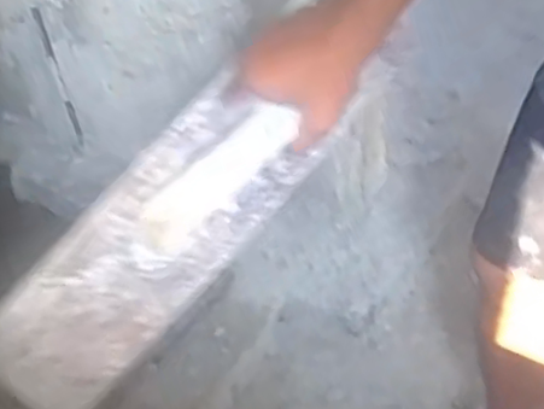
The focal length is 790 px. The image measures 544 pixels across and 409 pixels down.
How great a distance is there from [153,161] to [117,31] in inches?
28.95

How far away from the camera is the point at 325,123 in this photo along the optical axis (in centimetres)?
63.1

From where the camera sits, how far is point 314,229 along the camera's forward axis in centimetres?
133.0

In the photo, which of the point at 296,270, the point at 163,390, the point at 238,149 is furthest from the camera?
the point at 296,270

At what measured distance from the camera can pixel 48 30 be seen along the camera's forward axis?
4.833 ft

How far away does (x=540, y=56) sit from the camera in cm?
182.7

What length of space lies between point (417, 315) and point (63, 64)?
0.80 m

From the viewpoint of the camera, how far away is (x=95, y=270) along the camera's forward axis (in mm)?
677

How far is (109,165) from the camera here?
1517 mm

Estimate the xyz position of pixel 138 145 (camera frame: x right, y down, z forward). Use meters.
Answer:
(-0.244, -0.108, 1.451)

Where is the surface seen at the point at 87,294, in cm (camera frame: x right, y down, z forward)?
(-15.6, 7.7, 67.4)

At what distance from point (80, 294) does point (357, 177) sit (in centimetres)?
76.9

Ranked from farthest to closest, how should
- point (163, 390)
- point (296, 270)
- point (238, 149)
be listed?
point (296, 270)
point (163, 390)
point (238, 149)

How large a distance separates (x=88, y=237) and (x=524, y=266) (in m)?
0.39

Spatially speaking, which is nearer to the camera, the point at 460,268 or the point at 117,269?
the point at 117,269

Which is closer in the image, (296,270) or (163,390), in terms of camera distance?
(163,390)

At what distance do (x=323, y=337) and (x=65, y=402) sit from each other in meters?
0.70

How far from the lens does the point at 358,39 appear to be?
1.997 feet

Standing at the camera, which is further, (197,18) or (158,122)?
(158,122)

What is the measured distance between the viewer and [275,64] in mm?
634

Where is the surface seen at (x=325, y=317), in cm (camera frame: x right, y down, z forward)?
(8.8, 18.7, 130.5)

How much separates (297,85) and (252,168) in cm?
7.7

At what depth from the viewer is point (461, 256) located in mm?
1411
